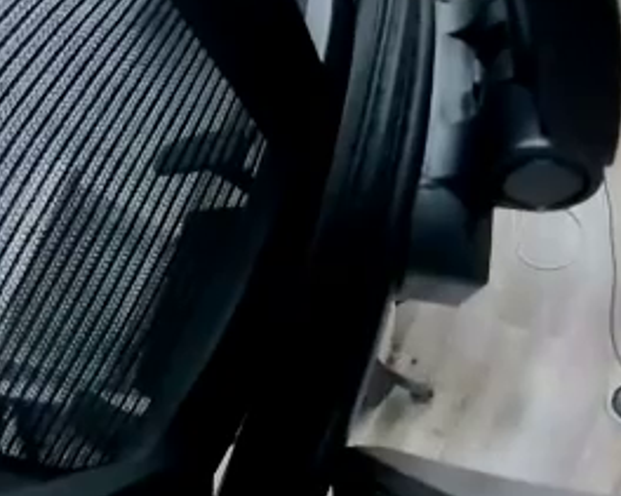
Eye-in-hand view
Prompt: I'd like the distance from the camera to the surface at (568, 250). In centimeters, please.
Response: approx. 83.4 centimeters

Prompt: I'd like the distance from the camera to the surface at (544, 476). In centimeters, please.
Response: approx. 65.4 centimeters

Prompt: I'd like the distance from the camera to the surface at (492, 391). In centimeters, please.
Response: approx. 80.3 centimeters

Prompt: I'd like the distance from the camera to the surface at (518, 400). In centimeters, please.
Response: approx. 76.1 centimeters

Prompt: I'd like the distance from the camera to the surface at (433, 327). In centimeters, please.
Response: approx. 95.4 centimeters

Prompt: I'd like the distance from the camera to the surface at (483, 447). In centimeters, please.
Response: approx. 75.6 centimeters

